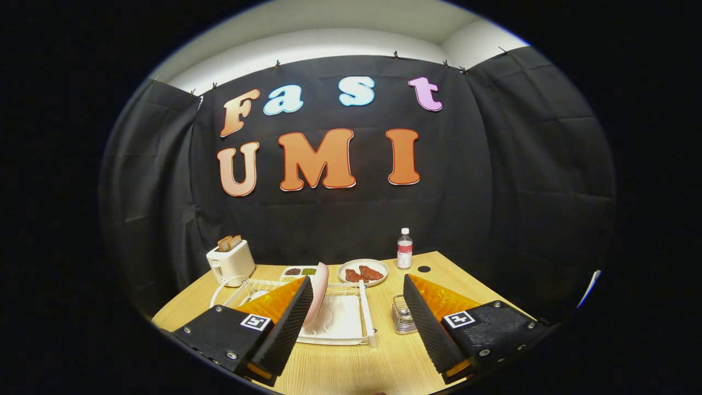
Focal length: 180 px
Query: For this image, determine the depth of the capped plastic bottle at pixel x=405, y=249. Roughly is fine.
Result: It's about 636 millimeters away.
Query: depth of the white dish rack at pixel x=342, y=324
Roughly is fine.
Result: 358 millimeters, roughly.
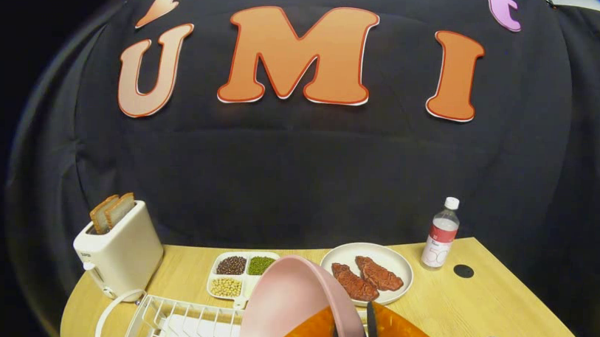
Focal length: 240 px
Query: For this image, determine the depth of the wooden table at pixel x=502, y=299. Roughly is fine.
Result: It's about 287 millimeters away.
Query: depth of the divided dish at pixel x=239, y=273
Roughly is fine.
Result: 442 millimeters, roughly.
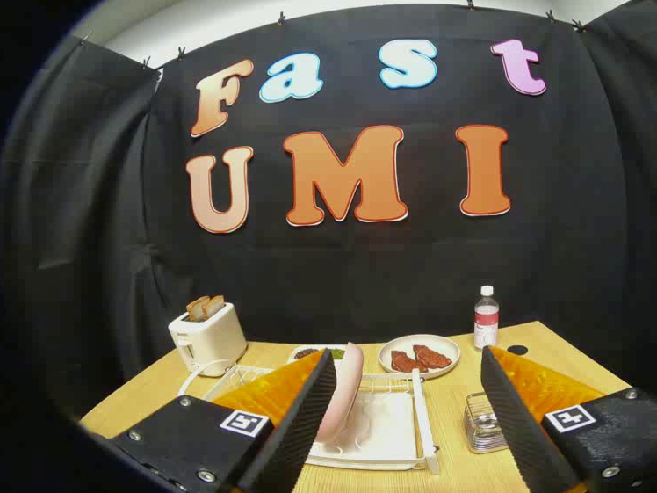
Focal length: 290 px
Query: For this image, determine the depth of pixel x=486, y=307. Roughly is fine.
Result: It's about 568 millimeters away.
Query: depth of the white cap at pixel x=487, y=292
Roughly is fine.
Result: 569 millimeters, roughly.
